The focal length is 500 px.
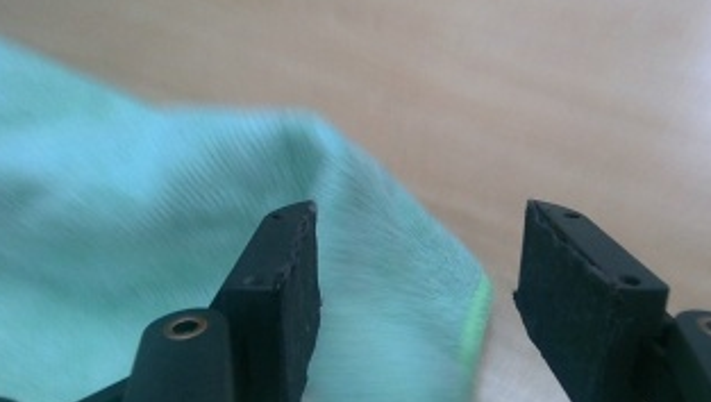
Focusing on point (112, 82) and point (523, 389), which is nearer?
point (523, 389)

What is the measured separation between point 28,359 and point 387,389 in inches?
5.10

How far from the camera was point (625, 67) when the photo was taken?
0.233 meters

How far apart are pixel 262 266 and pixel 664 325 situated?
58mm

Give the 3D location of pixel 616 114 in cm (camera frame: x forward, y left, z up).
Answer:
(21.2, -11.5, 3.8)

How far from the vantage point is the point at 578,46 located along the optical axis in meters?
0.249

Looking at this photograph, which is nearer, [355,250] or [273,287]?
[273,287]

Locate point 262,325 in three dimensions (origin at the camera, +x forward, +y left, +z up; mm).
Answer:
(70, 13, -18)

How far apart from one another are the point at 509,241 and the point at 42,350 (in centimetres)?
17.4

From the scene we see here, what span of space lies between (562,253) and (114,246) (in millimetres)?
171

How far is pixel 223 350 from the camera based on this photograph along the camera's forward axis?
2.41 inches

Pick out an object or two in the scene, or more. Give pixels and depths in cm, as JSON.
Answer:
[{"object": "cloth", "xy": [126, 280], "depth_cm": 19.2}]

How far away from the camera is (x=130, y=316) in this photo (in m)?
0.185

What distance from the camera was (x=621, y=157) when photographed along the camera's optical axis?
0.642ft

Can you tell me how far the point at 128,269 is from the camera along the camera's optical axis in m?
0.192

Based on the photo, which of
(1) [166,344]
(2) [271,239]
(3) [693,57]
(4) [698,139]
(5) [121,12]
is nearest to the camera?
(1) [166,344]

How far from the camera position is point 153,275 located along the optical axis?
0.191 m

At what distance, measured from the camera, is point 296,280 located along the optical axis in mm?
78
